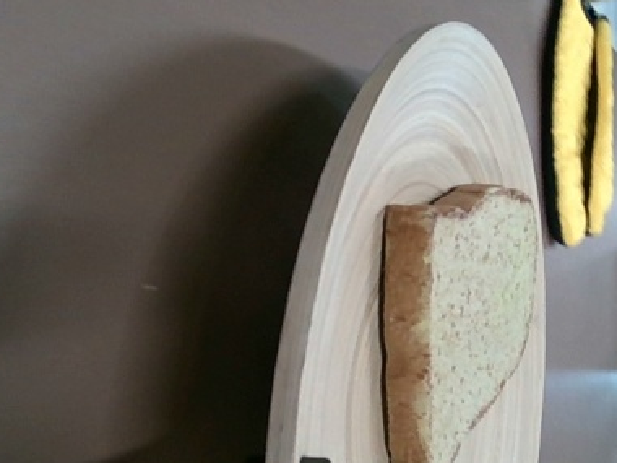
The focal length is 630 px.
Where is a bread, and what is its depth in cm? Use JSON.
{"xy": [460, 255], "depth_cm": 25.0}
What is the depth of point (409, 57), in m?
0.207
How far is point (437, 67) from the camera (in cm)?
23.5
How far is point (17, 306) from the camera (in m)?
0.153
